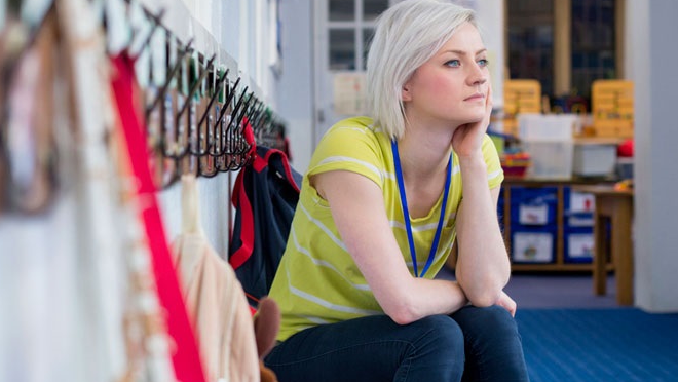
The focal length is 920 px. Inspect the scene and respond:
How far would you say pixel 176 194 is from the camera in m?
1.36

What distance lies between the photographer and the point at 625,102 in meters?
7.47

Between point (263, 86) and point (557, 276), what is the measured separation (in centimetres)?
356

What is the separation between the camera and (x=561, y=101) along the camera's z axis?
783cm

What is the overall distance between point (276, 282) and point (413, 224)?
29cm

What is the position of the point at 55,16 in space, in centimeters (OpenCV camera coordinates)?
(-21, -13, 67)

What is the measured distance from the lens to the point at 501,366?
5.10 ft

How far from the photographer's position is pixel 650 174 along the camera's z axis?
193 inches

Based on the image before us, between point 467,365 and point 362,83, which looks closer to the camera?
point 467,365

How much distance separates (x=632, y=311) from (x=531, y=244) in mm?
1770

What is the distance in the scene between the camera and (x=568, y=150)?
22.7 feet

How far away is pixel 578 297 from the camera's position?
18.2 ft

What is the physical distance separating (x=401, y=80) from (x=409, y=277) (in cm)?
40

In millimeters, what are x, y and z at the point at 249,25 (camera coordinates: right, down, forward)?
(-310, -572, 3176)

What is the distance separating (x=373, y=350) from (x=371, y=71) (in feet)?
1.90

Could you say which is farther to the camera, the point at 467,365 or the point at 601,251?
the point at 601,251

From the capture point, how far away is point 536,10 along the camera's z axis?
328 inches

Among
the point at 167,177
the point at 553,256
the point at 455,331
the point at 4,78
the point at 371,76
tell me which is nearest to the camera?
the point at 4,78

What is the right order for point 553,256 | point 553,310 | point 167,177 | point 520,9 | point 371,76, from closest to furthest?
1. point 167,177
2. point 371,76
3. point 553,310
4. point 553,256
5. point 520,9

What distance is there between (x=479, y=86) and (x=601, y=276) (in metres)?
4.14

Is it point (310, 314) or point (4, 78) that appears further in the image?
point (310, 314)

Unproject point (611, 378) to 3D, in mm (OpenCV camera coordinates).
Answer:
(1002, 689, 3388)

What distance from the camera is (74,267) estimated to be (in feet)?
2.25
